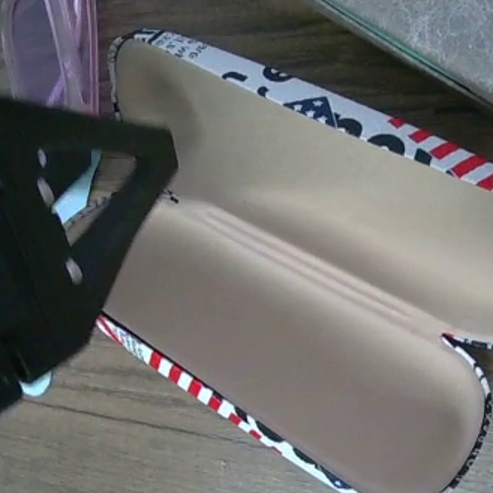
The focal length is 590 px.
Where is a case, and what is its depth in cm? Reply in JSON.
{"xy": [316, 279], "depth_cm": 20.3}
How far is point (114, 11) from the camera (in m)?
0.234
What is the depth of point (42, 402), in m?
0.276
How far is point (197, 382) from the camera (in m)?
0.178
